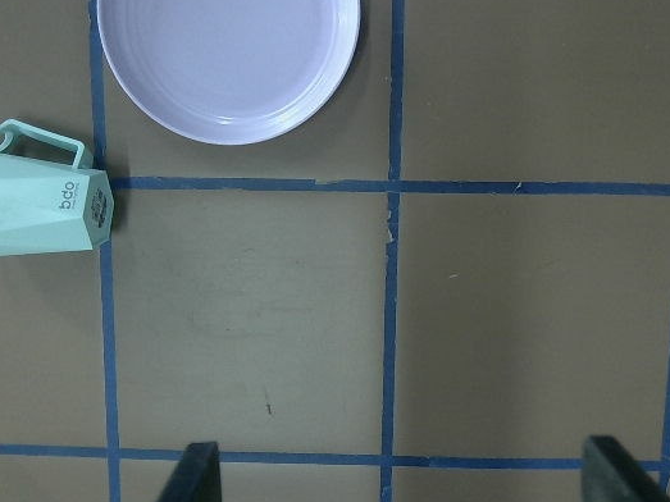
Need to align with the plate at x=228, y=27: what's my horizontal and vertical correction?
A. left 0.112 metres; up 0.190 metres
B. right 0.112 metres; up 0.190 metres
C. left 0.112 metres; down 0.190 metres
D. right 0.112 metres; down 0.190 metres
A.
Quick one: depth of the plate?
A. 0.262 metres
B. 0.847 metres
C. 0.146 metres
D. 0.471 metres
D.
